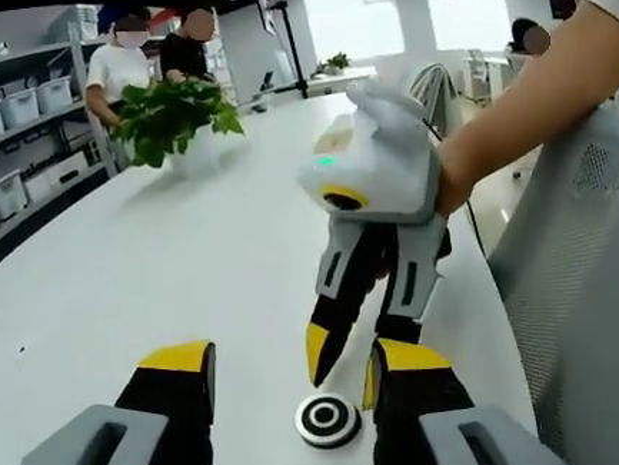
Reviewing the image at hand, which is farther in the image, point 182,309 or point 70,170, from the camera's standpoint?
point 70,170

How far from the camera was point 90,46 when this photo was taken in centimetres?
169.5

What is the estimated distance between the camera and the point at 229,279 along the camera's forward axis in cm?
36.2

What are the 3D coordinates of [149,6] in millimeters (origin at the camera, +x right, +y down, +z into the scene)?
(-2254, -3090, 2891)

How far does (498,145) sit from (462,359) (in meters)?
0.18

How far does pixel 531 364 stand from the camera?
19.0 centimetres

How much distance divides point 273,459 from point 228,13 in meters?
6.29

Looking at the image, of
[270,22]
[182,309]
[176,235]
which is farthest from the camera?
[270,22]

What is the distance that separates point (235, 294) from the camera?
1.104ft

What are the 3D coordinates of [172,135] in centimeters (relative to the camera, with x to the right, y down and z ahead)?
(-35.2, -24.3, 68.8)

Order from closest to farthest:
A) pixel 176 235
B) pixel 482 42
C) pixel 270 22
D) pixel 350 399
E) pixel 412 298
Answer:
1. pixel 412 298
2. pixel 350 399
3. pixel 176 235
4. pixel 270 22
5. pixel 482 42

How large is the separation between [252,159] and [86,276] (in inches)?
20.76

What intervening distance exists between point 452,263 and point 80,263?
0.63 m

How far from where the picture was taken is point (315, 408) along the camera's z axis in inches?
7.15

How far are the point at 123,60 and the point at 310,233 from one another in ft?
5.29

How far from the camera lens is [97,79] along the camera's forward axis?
1.15 meters

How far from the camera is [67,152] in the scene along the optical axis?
198.6 cm

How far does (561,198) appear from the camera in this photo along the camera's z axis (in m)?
0.20

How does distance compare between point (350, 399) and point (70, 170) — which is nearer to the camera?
point (350, 399)

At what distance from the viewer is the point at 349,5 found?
14.120 ft

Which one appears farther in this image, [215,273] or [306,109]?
[306,109]

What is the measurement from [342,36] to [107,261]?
218.99 inches

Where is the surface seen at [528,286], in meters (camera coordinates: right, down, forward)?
(0.207, 0.056, 0.230)
